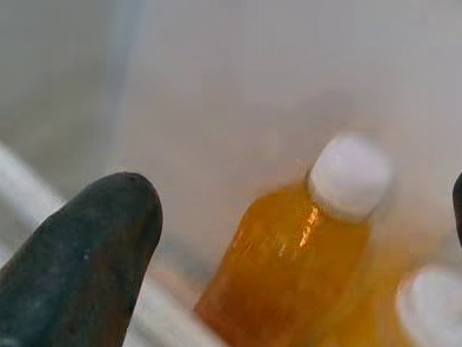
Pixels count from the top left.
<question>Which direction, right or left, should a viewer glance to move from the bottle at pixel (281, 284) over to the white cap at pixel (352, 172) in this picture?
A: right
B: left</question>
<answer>A</answer>
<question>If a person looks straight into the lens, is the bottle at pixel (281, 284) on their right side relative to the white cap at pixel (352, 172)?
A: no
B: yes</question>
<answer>B</answer>
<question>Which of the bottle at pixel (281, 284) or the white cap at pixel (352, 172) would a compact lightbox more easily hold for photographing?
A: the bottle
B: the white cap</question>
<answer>B</answer>
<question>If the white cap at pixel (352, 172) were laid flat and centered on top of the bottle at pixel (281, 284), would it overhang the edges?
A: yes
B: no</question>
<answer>B</answer>
